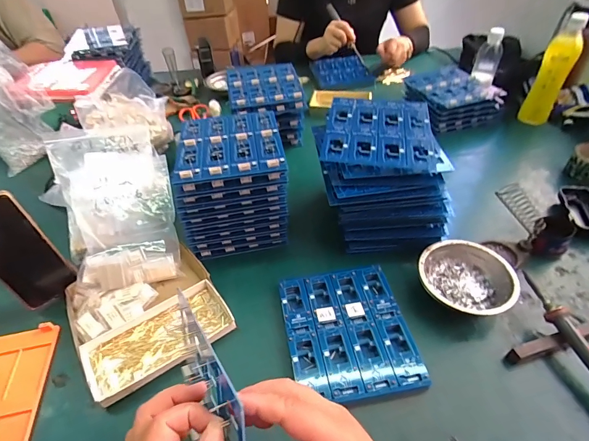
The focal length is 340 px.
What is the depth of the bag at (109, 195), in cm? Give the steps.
Endpoints: (78, 130), (78, 264)
True size ≈ 23.7 cm
Size in pixels = 264 − 130 = 134 px
Depth = focal length × true size / size in pixels = 340 × 23.7 / 134 = 60.1 cm
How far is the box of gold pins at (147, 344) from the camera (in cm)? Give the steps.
Endpoints: (86, 381), (227, 304)
True size ≈ 22.3 cm
Size in pixels = √((227 − 86)² + (381 − 304)²) = 161 px
Depth = focal length × true size / size in pixels = 340 × 22.3 / 161 = 47.1 cm
